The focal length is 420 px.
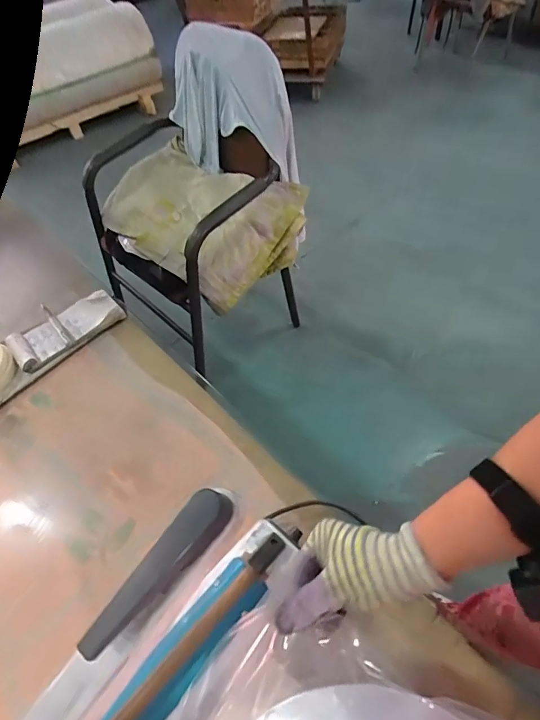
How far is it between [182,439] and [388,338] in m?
1.30

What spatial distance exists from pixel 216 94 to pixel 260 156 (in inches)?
7.19

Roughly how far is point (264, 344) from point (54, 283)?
0.86 metres

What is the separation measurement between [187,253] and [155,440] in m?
0.56

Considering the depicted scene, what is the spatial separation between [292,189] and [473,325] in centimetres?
101.8

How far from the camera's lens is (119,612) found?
9.71 inches

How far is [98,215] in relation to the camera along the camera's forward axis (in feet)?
4.37

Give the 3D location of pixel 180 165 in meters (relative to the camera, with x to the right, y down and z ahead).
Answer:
(-0.278, -0.605, 1.320)

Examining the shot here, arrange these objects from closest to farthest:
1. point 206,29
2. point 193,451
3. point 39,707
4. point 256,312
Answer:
point 39,707
point 193,451
point 206,29
point 256,312

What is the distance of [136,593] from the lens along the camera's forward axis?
24.8 cm

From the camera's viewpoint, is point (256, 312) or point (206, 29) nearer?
point (206, 29)

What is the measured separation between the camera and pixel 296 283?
5.884 ft

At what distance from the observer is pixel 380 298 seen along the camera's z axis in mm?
1700

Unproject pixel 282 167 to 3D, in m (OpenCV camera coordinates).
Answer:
(0.034, -0.537, 1.182)

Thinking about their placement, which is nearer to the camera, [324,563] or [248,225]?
[324,563]

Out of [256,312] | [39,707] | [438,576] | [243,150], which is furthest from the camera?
[256,312]

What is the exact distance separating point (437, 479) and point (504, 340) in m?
0.84

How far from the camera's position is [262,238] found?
3.945ft

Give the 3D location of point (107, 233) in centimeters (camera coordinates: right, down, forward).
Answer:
(-51.5, -40.2, 134.5)

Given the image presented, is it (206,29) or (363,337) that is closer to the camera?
(206,29)

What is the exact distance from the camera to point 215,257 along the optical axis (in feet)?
3.78

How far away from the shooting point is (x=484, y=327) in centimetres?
176.4

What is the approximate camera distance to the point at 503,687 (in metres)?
0.42
